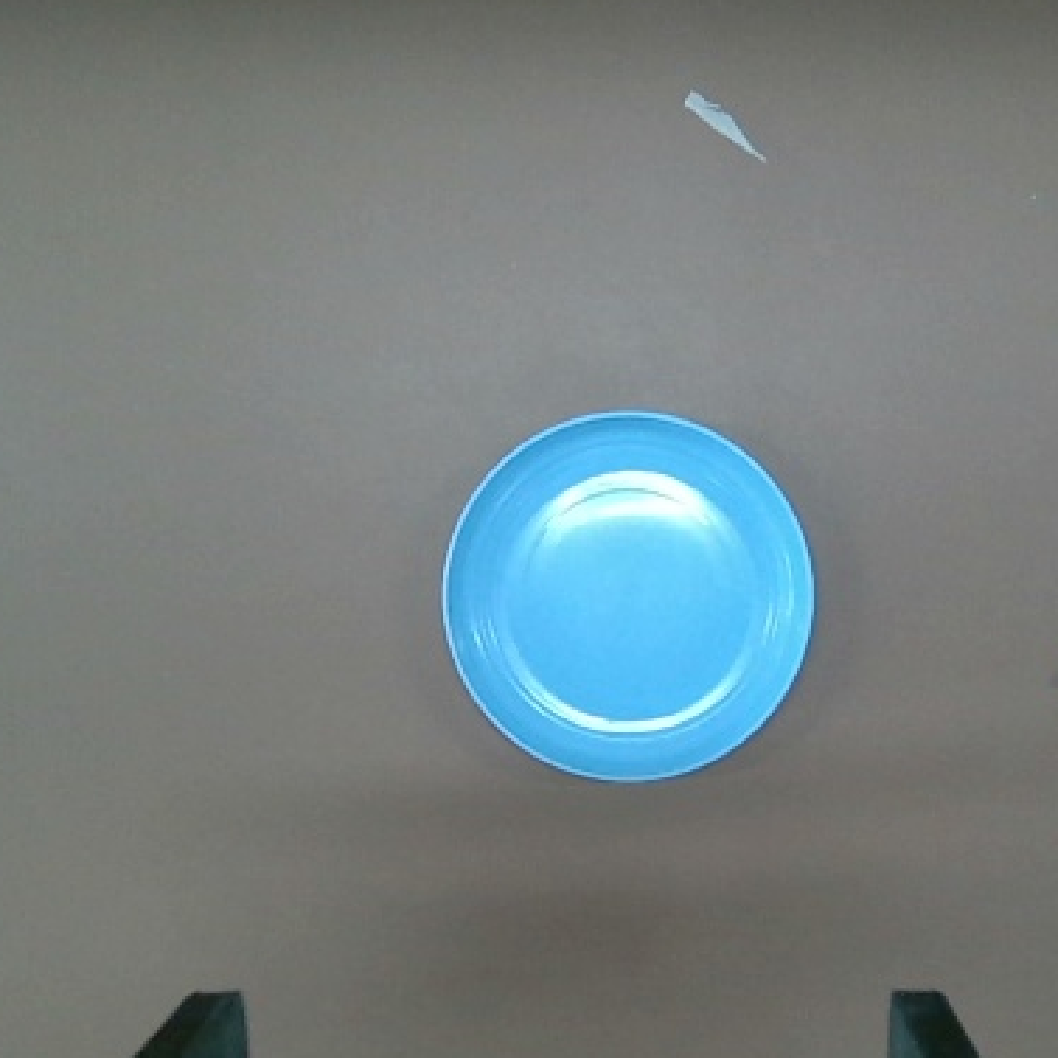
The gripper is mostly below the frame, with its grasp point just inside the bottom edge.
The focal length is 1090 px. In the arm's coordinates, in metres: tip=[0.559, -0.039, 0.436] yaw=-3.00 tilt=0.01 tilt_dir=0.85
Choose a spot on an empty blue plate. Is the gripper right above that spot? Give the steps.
Empty blue plate: pixel (627, 599)
Going straight down, the gripper lands at: (628, 643)
Error right in the image ~ 0.000 m
Error up in the image ~ 0.024 m
Image right, in the arm's axes = (cos(yaw), sin(yaw)) = (cos(-3.00), sin(-3.00)) = (-0.990, -0.141)
Image up, in the arm's axes = (-sin(yaw), cos(yaw)) = (0.141, -0.990)
Move = error right * image right + error up * image up = 0.000 * (-0.990, -0.141) + 0.024 * (0.141, -0.990) = (0.003, -0.024) m
Target = tip + move = (0.559, -0.039) + (0.003, -0.024) = (0.562, -0.063) m
Length of the move = sqrt(0.003**2 + (-0.024)**2) = 0.024 m
Lined up (within 0.02 m)? 0.024 >= 0.02, so no
